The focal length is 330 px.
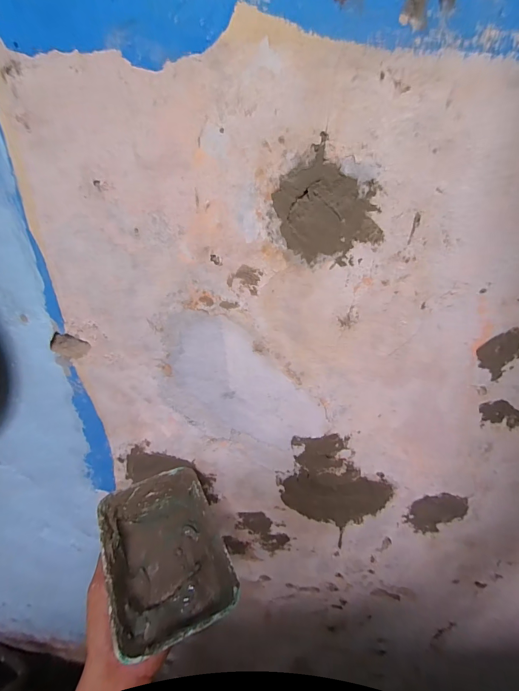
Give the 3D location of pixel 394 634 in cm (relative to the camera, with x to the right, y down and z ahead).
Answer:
(26.2, 56.0, 64.3)

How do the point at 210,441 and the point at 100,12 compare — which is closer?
the point at 100,12

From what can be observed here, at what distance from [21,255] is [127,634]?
0.364 m

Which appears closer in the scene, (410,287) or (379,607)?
(410,287)

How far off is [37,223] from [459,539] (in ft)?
2.177

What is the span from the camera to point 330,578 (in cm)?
57.3

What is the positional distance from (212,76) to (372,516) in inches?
21.26

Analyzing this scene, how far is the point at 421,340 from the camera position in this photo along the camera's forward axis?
33.1cm

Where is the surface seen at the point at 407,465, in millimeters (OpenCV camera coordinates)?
(188, 153, 424)

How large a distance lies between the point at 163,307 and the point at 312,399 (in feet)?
0.628

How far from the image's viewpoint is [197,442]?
432mm

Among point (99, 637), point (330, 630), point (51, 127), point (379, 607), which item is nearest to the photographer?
point (51, 127)

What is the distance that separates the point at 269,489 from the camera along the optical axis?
46.9 centimetres

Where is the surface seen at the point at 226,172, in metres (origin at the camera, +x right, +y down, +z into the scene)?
(-0.027, -0.139, 0.267)

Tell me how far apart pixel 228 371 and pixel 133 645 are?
10.33 inches

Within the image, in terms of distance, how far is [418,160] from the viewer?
25.3cm

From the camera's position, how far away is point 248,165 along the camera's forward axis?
0.863 feet

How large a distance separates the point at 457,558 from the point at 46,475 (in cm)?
65.0

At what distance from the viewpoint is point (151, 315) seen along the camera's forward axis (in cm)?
34.0

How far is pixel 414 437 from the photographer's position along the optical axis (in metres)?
0.398

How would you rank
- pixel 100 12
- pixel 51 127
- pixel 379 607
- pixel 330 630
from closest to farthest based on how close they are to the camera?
pixel 100 12
pixel 51 127
pixel 379 607
pixel 330 630

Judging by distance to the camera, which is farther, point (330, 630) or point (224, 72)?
point (330, 630)

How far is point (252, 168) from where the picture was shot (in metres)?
0.264
